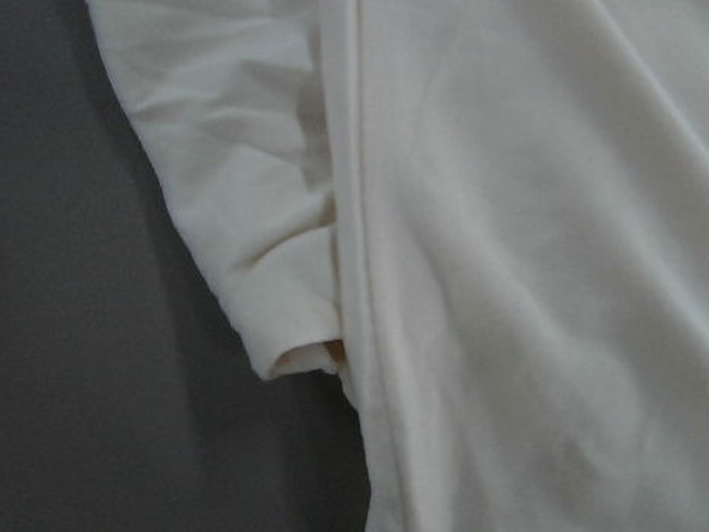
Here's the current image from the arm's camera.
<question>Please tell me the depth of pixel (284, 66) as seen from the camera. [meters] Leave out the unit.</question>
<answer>0.162</answer>
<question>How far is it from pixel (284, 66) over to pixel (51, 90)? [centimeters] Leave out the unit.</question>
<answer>5.6</answer>
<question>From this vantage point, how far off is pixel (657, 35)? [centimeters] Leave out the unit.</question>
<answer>17.5</answer>
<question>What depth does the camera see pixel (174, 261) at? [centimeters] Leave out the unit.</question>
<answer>16.8</answer>
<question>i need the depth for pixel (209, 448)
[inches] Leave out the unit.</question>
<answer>6.4</answer>
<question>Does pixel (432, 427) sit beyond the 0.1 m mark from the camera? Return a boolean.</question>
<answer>true</answer>
